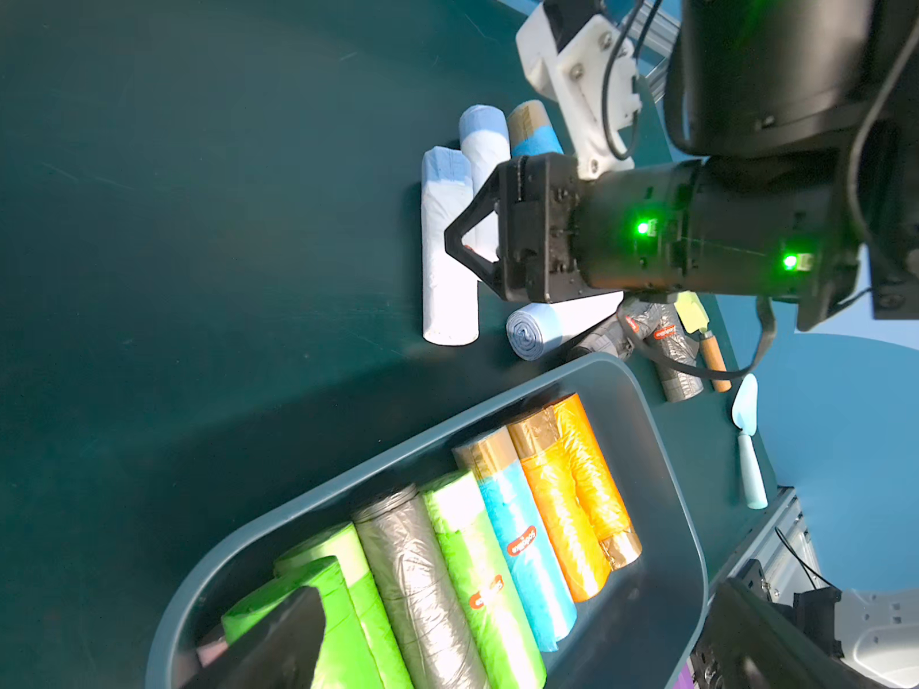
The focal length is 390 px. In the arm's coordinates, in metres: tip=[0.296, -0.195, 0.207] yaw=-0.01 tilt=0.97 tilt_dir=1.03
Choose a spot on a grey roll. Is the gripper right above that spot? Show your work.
Grey roll: at (403, 553)
Spot straight below the gripper: (347, 545)
Offset right in the image ≈ 0.030 m
Offset up in the image ≈ -0.005 m
Image right, in the arm's axes = (cos(yaw), sin(yaw)) = (cos(-0.01), sin(-0.01)) = (1.000, -0.010)
Image up, in the arm's axes = (-sin(yaw), cos(yaw)) = (0.010, 1.000)
Move = offset right × image right + offset up × image up = 0.030 × (1.000, -0.010) + (-0.005) × (0.010, 1.000) = (0.030, -0.005) m
New position = tip + move = (0.296, -0.195) + (0.030, -0.005) = (0.326, -0.200) m
Length of the move = √(0.030² + (-0.005)²) = 0.030 m
Lined up (within 0.02 m)? 0.030 ≥ 0.02, so no
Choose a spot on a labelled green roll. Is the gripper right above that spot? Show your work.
Labelled green roll: at (338, 541)
Spot straight below the gripper: (347, 545)
Offset right in the image ≈ -0.004 m
Offset up in the image ≈ 0.002 m
Image right, in the arm's axes = (cos(yaw), sin(yaw)) = (cos(-0.01), sin(-0.01)) = (1.000, -0.010)
Image up, in the arm's axes = (-sin(yaw), cos(yaw)) = (0.010, 1.000)
Move = offset right × image right + offset up × image up = -0.004 × (1.000, -0.010) + 0.002 × (0.010, 1.000) = (-0.004, 0.002) m
New position = tip + move = (0.296, -0.195) + (-0.004, 0.002) = (0.292, -0.193) m
Length of the move = √((-0.004)² + 0.002²) = 0.004 m
Lined up (within 0.02 m)? 0.004 < 0.02, so yes
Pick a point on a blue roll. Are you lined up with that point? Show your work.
Blue roll: at (487, 455)
Spot straight below the gripper: (347, 545)
Offset right in the image ≈ 0.087 m
Offset up in the image ≈ 0.051 m
Image right, in the arm's axes = (cos(yaw), sin(yaw)) = (cos(-0.01), sin(-0.01)) = (1.000, -0.010)
Image up, in the arm's axes = (-sin(yaw), cos(yaw)) = (0.010, 1.000)
Move = offset right × image right + offset up × image up = 0.087 × (1.000, -0.010) + 0.051 × (0.010, 1.000) = (0.088, 0.050) m
New position = tip + move = (0.296, -0.195) + (0.088, 0.050) = (0.384, -0.145) m
Length of the move = √(0.088² + 0.050²) = 0.101 m
Lined up (within 0.02 m)? 0.101 ≥ 0.02, so no
